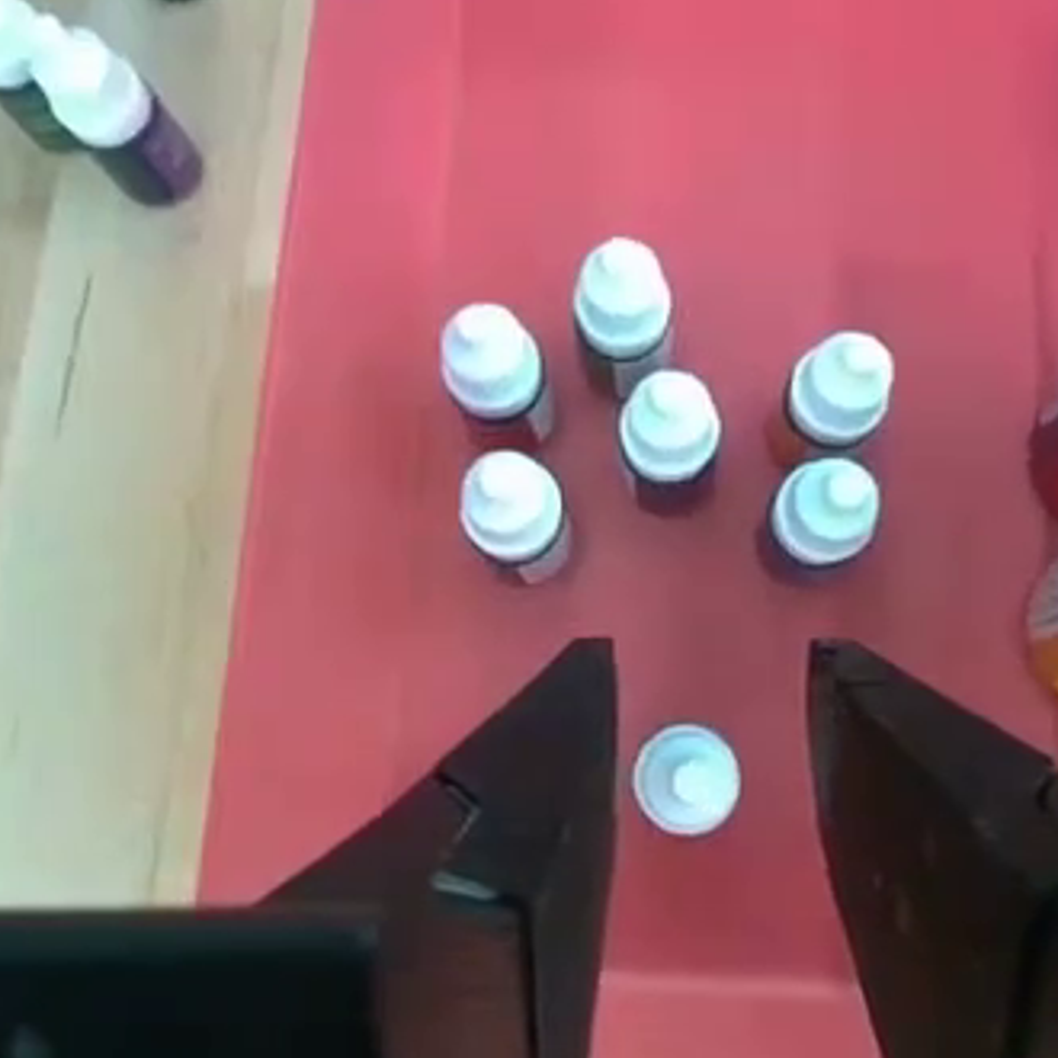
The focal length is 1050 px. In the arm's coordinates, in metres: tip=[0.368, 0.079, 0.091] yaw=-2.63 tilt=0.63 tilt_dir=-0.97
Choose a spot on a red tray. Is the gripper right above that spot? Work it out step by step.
Red tray: pixel (960, 139)
Where the gripper would land: (719, 736)
Error right in the picture ≈ 0.058 m
Error up in the picture ≈ 0.137 m
Picture right, in the arm's axes = (cos(yaw), sin(yaw)) = (cos(-2.63), sin(-2.63)) = (-0.872, -0.490)
Picture up, in the arm's axes = (-sin(yaw), cos(yaw)) = (0.490, -0.872)
Move = error right × picture right + error up × picture up = 0.058 × (-0.872, -0.490) + 0.137 × (0.490, -0.872) = (0.017, -0.148) m
Target = tip + move = (0.368, 0.079) + (0.017, -0.148) = (0.385, -0.069) m
Distance to move = √(0.017² + (-0.148)²) = 0.149 m
Lined up (within 0.02 m)? 0.149 ≥ 0.02, so no
